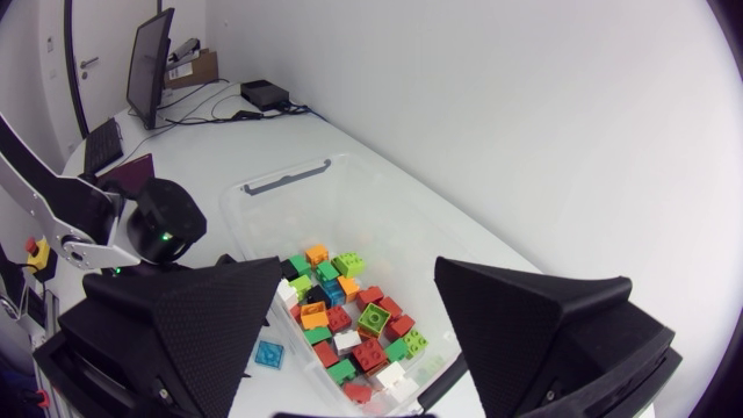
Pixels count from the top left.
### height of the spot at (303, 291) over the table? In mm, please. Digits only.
30

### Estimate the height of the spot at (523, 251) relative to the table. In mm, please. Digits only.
0

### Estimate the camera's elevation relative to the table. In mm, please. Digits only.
359

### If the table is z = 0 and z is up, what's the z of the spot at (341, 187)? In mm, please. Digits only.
129

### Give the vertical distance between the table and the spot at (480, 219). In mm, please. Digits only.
0

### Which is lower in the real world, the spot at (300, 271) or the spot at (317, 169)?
spot at (300, 271)

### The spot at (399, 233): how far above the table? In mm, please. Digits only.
132

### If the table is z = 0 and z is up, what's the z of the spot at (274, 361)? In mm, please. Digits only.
19

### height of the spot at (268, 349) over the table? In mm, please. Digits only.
22

